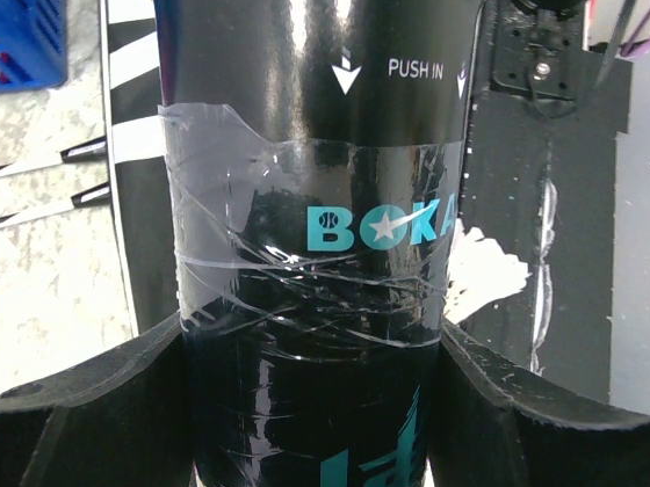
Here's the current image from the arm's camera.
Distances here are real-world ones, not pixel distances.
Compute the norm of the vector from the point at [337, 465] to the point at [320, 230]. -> 4.9 centimetres
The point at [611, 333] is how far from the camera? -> 30.5 centimetres
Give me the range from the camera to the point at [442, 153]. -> 8.1 centimetres
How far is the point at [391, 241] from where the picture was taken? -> 7.9 centimetres
